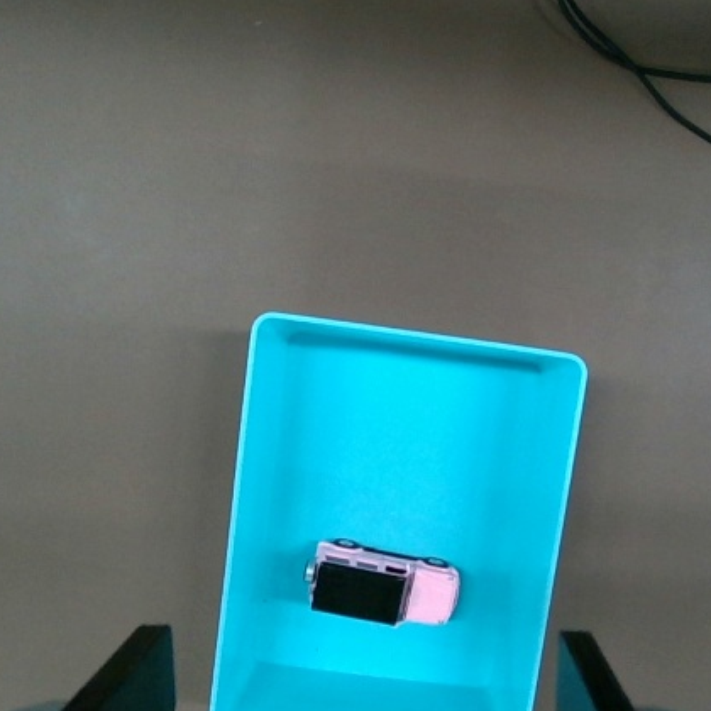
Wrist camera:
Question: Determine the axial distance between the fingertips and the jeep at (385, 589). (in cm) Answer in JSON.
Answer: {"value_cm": 35.0}

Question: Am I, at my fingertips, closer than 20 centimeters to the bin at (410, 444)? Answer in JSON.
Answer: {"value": false}

